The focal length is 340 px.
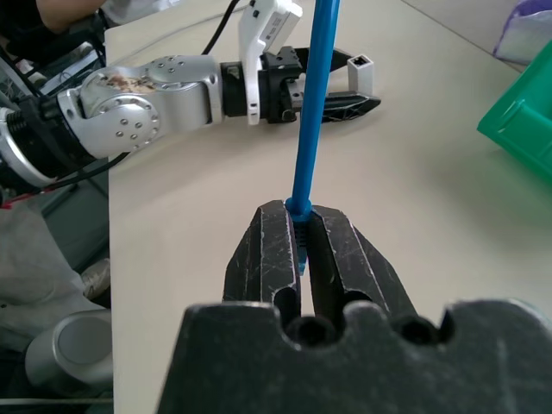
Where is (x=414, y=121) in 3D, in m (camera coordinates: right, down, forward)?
(0.130, -0.078, 0.307)

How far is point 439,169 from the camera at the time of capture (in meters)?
0.27

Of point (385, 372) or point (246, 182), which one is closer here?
point (385, 372)

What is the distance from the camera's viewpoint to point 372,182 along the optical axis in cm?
27.4

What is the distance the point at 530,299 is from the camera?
197 mm

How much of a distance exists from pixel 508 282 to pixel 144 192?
0.29m

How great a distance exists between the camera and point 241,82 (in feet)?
0.96

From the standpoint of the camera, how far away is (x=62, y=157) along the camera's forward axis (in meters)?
0.28

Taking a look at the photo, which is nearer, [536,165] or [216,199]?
[536,165]

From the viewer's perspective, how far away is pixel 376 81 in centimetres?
35.4

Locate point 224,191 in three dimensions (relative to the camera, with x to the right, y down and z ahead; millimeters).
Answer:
(-41, -14, 301)

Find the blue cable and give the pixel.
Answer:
[310,103]

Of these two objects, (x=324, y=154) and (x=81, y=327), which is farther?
(x=81, y=327)

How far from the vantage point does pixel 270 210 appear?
0.283 ft

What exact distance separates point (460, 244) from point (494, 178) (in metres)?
0.07

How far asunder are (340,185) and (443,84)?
0.522ft

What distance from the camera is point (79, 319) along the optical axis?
1.380 ft

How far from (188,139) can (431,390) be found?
0.34m
